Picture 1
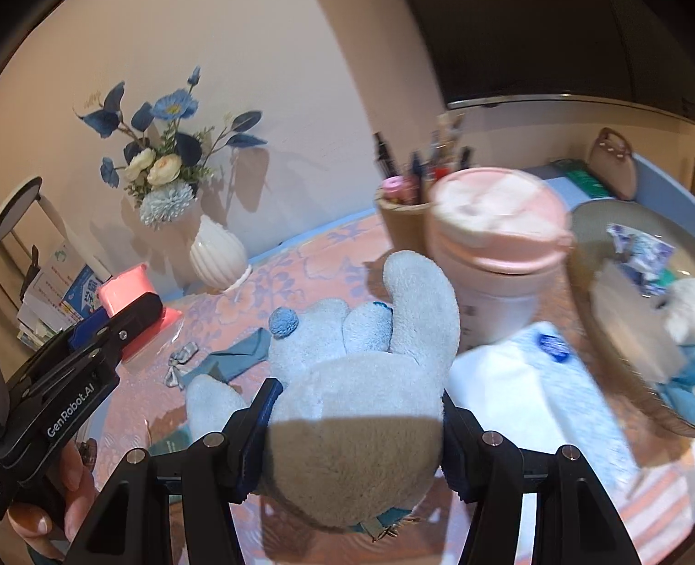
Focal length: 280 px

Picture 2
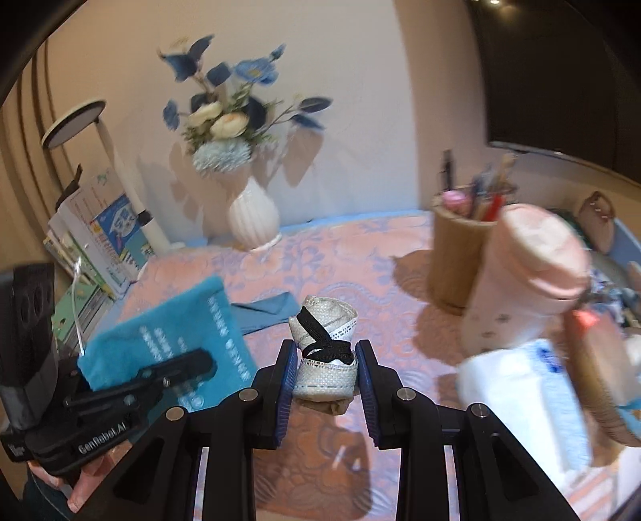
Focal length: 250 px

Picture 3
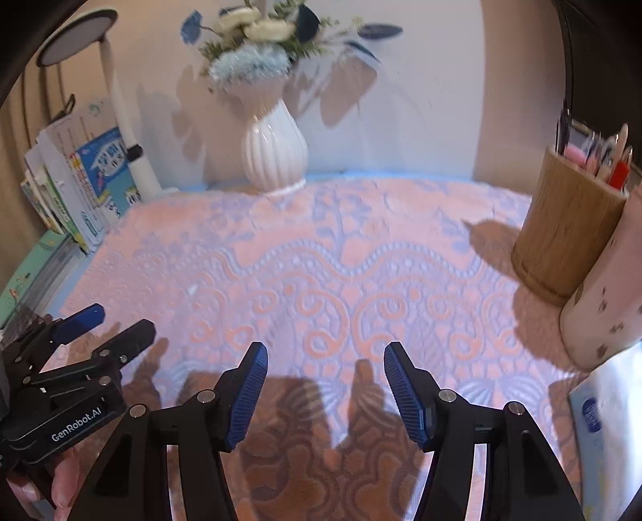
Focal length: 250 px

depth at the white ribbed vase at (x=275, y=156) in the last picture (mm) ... 272
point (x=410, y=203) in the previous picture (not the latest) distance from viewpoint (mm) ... 443
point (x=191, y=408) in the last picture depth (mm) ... 67
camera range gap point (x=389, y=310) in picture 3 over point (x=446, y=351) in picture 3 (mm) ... 29
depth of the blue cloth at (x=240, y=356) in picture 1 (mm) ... 323
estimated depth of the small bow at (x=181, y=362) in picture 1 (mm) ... 356
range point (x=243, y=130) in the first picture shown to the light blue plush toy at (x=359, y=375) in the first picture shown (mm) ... 393
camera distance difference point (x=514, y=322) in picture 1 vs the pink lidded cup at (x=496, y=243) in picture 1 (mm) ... 40
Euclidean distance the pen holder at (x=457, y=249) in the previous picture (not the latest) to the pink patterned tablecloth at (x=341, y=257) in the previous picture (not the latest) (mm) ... 193
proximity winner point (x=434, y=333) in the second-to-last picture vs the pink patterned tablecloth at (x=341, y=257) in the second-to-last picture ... point (x=434, y=333) in the second-to-last picture
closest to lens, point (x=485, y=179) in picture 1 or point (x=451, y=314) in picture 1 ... point (x=451, y=314) in picture 1
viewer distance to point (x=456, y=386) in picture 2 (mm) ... 192
